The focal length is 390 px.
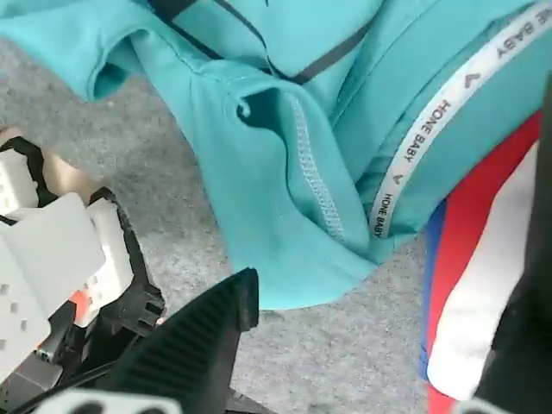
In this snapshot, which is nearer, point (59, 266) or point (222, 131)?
point (222, 131)

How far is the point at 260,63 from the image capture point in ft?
0.554

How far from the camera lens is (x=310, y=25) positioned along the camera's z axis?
0.471ft

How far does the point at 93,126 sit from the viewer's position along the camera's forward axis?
196 millimetres

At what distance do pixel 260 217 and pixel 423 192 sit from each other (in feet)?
0.242

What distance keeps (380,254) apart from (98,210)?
0.492ft

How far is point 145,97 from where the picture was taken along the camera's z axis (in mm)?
185

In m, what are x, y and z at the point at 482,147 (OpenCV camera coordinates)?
(0.078, -0.024, 0.153)

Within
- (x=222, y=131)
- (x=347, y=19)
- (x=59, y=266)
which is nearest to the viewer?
(x=347, y=19)

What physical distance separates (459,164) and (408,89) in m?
0.037

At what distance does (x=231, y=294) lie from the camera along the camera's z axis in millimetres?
113

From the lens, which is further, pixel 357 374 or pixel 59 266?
pixel 357 374

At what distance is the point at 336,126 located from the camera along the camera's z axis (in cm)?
16.8

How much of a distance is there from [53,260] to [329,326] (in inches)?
5.90

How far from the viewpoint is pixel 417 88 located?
15.2cm

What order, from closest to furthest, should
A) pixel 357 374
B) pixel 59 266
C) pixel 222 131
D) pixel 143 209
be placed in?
pixel 222 131 → pixel 59 266 → pixel 143 209 → pixel 357 374

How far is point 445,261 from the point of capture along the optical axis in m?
0.167

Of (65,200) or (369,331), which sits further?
(369,331)

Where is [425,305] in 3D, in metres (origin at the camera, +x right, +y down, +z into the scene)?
(0.067, 0.047, 0.186)

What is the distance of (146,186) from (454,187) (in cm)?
15.1

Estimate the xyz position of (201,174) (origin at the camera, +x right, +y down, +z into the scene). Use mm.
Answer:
(-42, -17, 198)

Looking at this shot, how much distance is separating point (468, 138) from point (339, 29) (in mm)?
66

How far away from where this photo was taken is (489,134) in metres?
0.151
